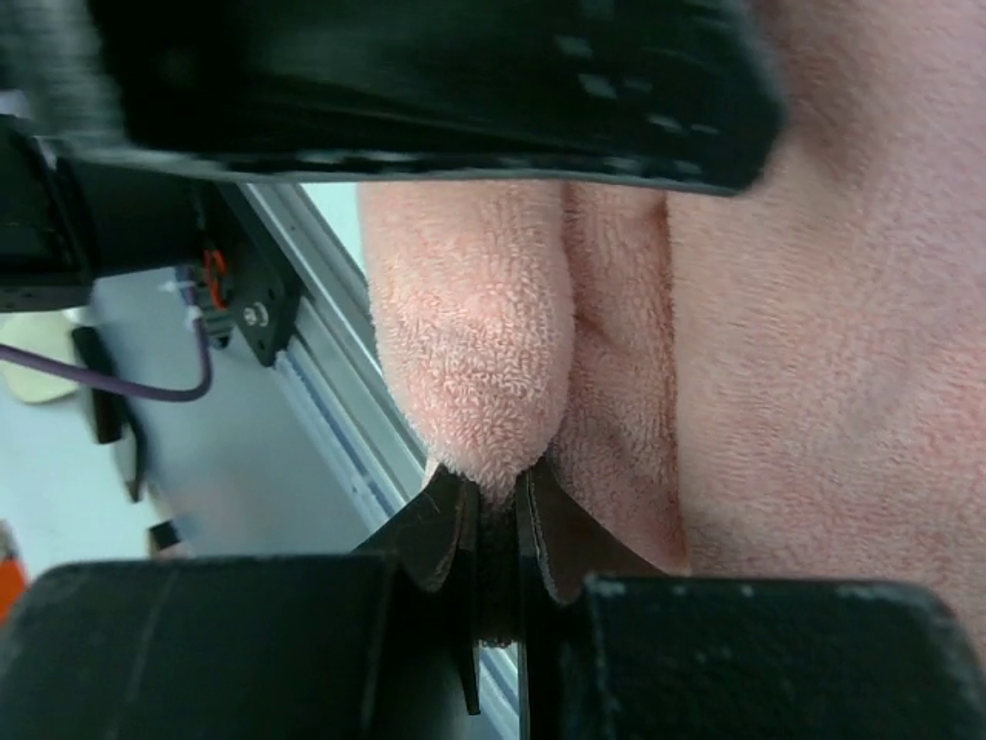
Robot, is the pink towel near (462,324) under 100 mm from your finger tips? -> yes
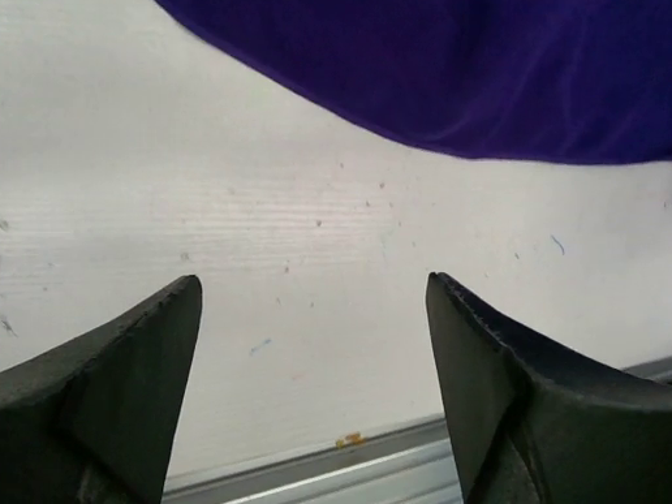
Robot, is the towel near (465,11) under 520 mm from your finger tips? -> yes
